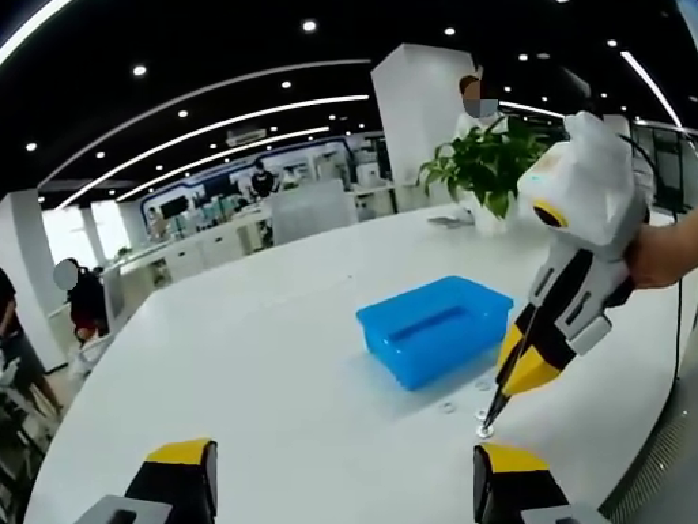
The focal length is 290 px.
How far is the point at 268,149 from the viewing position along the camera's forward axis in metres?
4.854

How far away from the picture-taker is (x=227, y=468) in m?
0.212

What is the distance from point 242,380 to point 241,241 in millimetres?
2459

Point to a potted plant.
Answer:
(489, 170)

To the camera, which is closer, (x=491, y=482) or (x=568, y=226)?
(x=491, y=482)

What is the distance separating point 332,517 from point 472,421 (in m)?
0.155

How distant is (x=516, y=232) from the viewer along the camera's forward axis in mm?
733

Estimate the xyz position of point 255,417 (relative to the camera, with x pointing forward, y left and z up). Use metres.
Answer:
(0.283, 0.110, -0.175)

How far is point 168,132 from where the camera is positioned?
367.9cm

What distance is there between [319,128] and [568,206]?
539.2 cm

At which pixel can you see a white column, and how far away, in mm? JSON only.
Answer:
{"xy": [421, 89], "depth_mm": 2526}

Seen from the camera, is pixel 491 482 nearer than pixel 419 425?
Yes

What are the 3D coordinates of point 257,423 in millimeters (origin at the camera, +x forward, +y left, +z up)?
(271, 103, -177)

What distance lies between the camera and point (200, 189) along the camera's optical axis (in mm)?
4601

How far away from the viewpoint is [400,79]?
2.710 meters

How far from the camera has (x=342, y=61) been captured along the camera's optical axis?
305.3cm

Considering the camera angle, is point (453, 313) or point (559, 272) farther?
point (453, 313)

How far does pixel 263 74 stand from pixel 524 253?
3608 millimetres

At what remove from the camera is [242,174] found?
4759 millimetres
